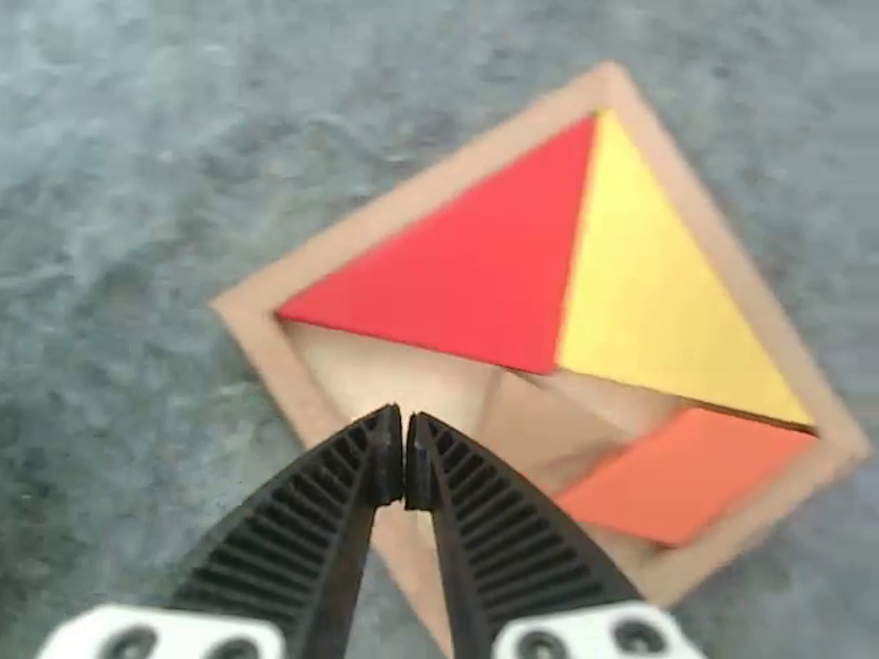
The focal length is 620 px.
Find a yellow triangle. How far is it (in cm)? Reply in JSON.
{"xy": [654, 321], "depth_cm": 16.0}
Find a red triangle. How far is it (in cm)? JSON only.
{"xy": [469, 282], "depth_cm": 15.6}
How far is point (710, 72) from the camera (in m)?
0.178
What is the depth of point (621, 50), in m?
0.175
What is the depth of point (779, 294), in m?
0.175
